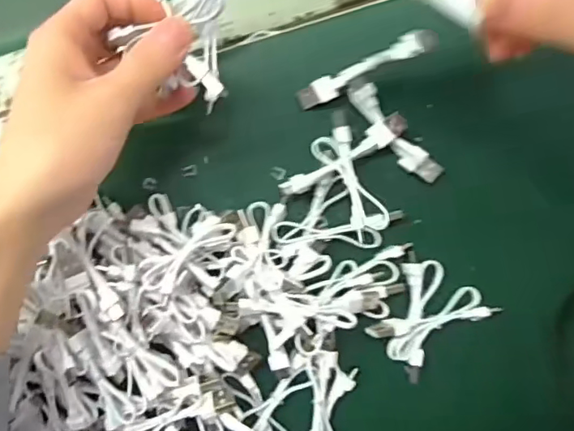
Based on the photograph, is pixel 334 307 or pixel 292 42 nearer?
pixel 334 307

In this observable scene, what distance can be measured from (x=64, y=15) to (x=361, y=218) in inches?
7.69

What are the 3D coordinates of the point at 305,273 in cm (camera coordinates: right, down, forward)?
(0.8, 3.5, 33.6)

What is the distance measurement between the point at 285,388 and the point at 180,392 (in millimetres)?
68

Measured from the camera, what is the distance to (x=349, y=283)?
33.7 centimetres

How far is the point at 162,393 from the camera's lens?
0.30 metres

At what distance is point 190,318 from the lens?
302 millimetres

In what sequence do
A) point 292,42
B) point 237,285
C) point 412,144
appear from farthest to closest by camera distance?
point 292,42, point 412,144, point 237,285

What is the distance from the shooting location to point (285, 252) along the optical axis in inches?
13.06

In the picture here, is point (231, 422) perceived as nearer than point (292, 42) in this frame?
Yes

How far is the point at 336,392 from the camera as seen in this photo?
0.35 metres

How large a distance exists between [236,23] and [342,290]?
7.22 inches

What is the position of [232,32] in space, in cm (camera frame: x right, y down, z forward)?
(-3.7, -12.0, 34.3)

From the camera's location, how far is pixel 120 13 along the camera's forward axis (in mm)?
257

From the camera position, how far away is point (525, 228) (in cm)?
37.3

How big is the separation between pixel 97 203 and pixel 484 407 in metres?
0.28

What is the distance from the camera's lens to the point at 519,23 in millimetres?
247

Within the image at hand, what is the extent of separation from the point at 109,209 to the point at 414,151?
7.58 inches

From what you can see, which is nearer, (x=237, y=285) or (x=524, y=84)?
(x=237, y=285)

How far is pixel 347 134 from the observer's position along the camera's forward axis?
0.33 metres

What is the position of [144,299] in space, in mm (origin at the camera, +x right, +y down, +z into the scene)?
(-85, 50, 303)

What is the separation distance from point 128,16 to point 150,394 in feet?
0.70

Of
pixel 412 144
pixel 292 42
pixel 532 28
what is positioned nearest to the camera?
pixel 532 28
